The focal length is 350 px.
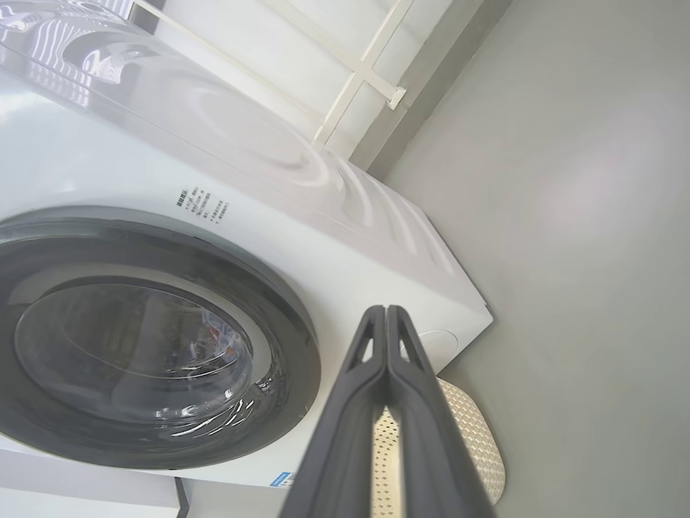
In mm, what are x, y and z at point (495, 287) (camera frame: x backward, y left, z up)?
(-634, -278, -52)

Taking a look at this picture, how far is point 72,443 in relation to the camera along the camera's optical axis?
0.550 metres

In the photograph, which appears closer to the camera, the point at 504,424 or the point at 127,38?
the point at 504,424

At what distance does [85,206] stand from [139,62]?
265mm

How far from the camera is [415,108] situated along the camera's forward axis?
1.163 m

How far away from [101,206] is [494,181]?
0.701 meters

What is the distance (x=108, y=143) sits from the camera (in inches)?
14.16

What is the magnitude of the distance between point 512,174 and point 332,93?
792mm

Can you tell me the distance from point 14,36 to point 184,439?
576 millimetres

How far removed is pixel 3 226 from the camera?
35.3 cm

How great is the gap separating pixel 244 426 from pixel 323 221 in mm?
373

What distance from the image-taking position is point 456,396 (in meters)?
0.517

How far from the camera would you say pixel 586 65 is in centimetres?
67.1

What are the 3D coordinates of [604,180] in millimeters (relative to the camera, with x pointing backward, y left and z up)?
(-532, -411, 126)

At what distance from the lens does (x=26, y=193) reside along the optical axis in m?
0.372

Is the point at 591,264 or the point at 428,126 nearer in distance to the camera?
the point at 591,264

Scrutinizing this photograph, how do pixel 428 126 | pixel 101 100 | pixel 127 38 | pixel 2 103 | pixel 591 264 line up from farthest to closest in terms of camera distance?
pixel 428 126 > pixel 127 38 > pixel 591 264 > pixel 101 100 > pixel 2 103

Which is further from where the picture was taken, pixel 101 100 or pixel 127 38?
pixel 127 38

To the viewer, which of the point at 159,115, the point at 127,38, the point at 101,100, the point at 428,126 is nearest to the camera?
the point at 101,100

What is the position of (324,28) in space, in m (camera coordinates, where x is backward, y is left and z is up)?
(-1.177, 0.066, 0.734)

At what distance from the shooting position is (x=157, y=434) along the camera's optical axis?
587 millimetres

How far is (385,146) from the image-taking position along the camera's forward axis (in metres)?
1.222

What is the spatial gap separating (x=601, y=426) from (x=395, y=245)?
0.373 m
